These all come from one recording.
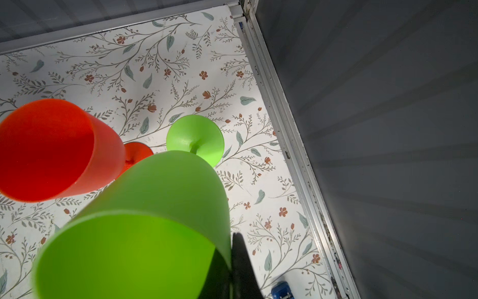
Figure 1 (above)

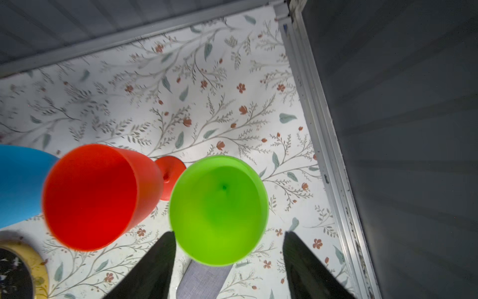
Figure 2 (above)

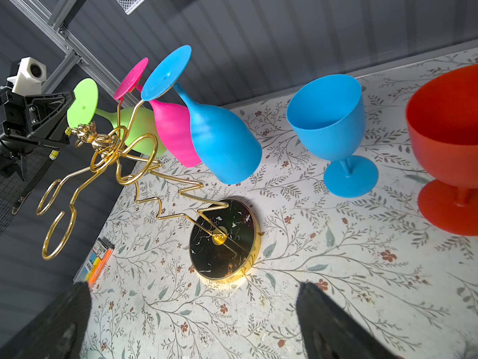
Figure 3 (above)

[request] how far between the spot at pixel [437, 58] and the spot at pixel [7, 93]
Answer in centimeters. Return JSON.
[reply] {"result_cm": 69.0}
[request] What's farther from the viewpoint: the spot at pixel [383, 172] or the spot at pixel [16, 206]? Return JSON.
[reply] {"result": "spot at pixel [16, 206]"}
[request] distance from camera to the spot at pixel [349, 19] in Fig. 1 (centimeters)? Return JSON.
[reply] {"result_cm": 21.3}
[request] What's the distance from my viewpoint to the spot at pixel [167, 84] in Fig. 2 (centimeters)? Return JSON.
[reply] {"result_cm": 31.8}
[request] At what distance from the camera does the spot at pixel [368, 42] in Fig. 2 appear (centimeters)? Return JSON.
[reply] {"result_cm": 23.2}
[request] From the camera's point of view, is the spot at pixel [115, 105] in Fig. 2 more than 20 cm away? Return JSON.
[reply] {"result": true}
